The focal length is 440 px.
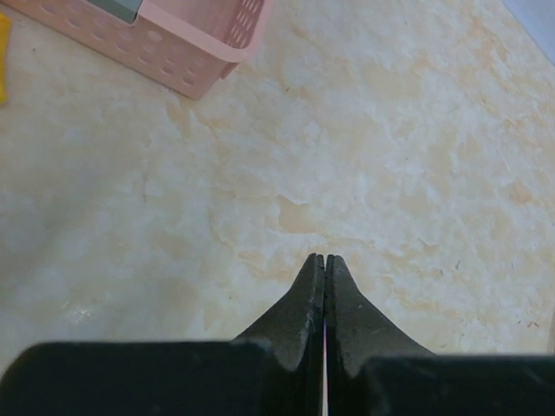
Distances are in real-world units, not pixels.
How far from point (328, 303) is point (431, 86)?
1.373ft

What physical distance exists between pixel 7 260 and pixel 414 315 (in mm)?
308

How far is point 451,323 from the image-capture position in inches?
15.92

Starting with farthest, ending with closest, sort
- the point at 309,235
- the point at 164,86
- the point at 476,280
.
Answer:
the point at 476,280, the point at 309,235, the point at 164,86

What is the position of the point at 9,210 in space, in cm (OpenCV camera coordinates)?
(-15.1, 0.2, 26.7)

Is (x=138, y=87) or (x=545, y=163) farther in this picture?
(x=545, y=163)

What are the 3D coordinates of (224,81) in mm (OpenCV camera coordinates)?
(-40, -99, 349)

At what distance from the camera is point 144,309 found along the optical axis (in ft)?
0.943

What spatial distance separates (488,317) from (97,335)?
14.13 inches

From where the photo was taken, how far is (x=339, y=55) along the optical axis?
0.410 meters

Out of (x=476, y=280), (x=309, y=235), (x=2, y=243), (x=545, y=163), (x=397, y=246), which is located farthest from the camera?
(x=545, y=163)

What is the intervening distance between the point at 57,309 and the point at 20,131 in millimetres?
108

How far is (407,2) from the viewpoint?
0.475 m

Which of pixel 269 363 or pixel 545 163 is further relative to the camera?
pixel 545 163

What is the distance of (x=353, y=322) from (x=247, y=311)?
23.3 centimetres

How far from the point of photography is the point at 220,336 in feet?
1.001

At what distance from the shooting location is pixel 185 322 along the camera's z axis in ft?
0.974

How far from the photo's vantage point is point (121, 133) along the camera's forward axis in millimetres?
304

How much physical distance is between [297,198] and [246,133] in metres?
0.065

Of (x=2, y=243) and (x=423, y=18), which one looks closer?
(x=2, y=243)

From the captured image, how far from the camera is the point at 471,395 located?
0.104ft

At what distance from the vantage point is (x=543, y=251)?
49.6 centimetres

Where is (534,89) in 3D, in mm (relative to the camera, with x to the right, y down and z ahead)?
(350, -163, 565)
